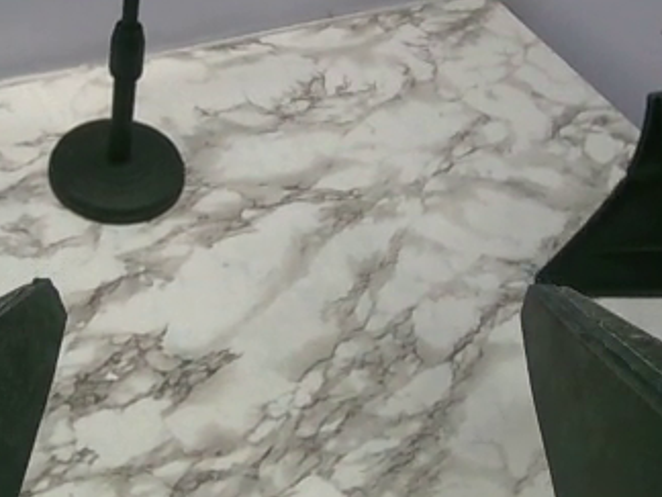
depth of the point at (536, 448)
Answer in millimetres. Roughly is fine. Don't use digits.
Five hundred ninety-eight millimetres.

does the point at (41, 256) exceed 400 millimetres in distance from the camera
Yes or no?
Yes.

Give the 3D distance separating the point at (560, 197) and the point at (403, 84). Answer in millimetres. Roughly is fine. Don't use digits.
Two hundred one millimetres.

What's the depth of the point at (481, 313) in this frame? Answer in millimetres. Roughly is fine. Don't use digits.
Six hundred sixty-seven millimetres.

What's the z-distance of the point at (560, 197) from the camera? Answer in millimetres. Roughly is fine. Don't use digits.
Seven hundred eighty-six millimetres.

